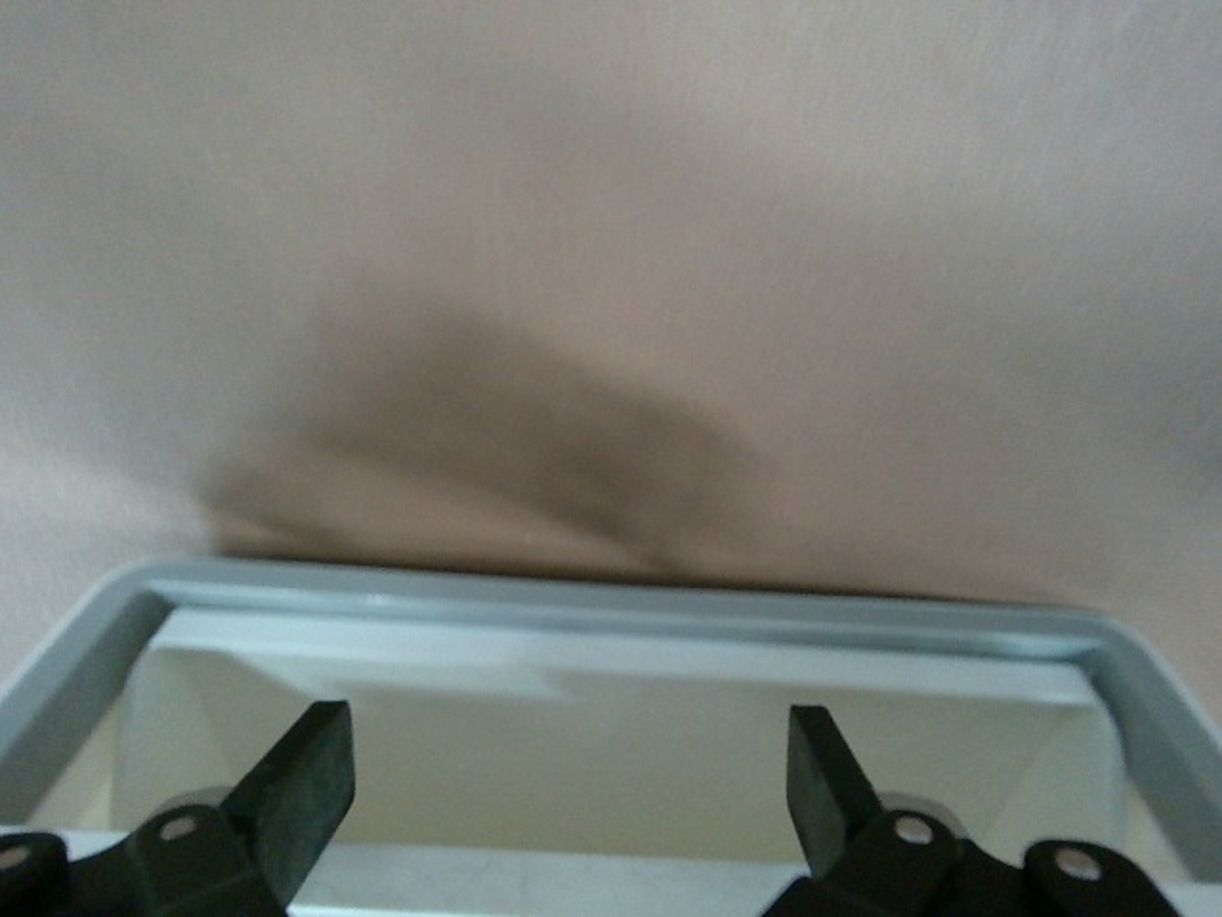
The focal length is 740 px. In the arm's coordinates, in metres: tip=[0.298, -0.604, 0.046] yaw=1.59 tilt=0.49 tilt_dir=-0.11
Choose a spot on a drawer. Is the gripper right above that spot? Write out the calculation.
Drawer: pixel (631, 633)
Where the gripper would land: (570, 746)
Error right in the picture ~ 0.012 m
Error up in the picture ~ -0.002 m
Picture right, in the arm's axes = (cos(yaw), sin(yaw)) = (cos(1.59), sin(1.59)) = (-0.019, 1.000)
Picture up, in the arm's axes = (-sin(yaw), cos(yaw)) = (-1.000, -0.019)
Move = error right * picture right + error up * picture up = 0.012 * (-0.019, 1.000) + (-0.002) * (-1.000, -0.019) = (0.002, 0.012) m
New position = tip + move = (0.298, -0.604) + (0.002, 0.012) = (0.300, -0.592) m
Distance to move = sqrt(0.002**2 + 0.012**2) = 0.012 m
Lined up (within 0.02 m)? 0.012 < 0.02, so yes
